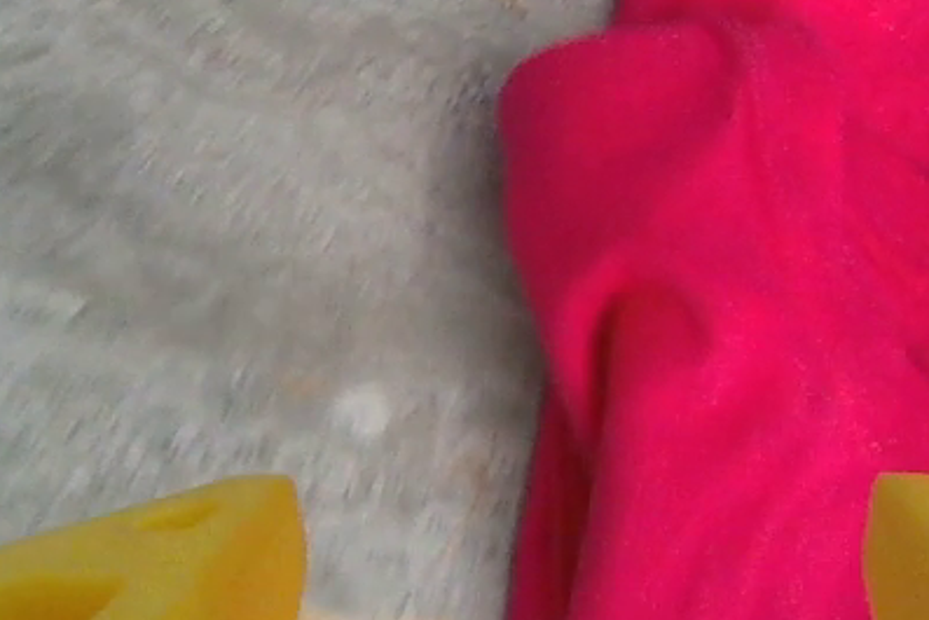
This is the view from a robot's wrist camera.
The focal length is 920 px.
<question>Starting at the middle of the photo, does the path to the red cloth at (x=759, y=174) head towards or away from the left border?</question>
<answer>Away from.</answer>
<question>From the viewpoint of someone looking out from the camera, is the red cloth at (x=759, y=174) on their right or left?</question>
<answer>Right.</answer>
